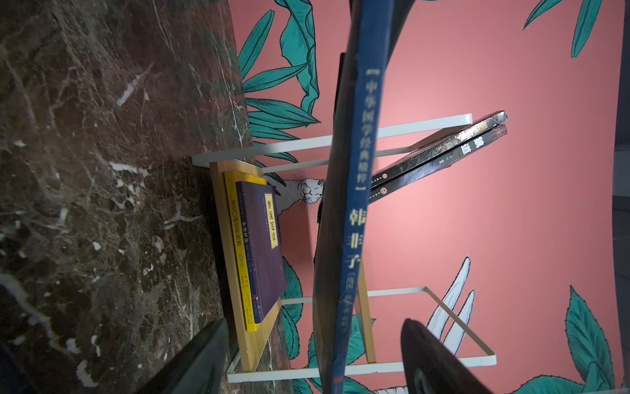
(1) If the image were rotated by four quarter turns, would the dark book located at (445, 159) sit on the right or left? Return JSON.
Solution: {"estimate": "right"}
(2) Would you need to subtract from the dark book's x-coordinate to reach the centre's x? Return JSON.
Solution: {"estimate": "yes"}
